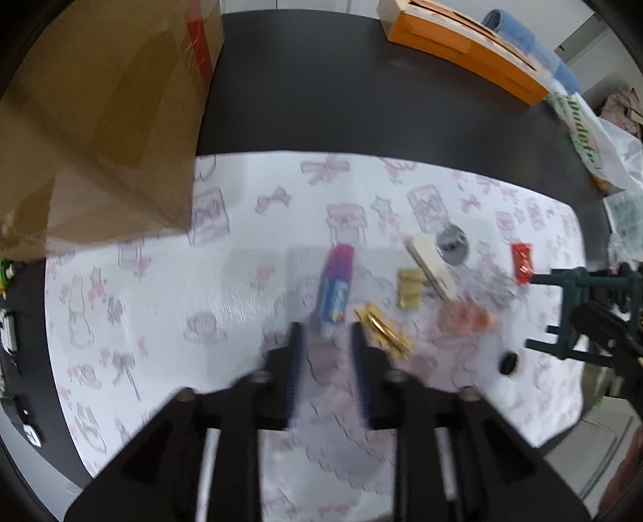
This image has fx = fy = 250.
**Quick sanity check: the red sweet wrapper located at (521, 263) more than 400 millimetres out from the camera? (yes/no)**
no

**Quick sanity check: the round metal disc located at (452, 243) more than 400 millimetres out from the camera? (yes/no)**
no

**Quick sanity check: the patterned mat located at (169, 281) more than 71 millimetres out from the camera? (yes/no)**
yes

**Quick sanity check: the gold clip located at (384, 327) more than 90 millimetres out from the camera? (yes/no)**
yes

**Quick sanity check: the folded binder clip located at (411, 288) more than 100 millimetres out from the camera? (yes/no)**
yes

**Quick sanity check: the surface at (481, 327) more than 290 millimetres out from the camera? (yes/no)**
no

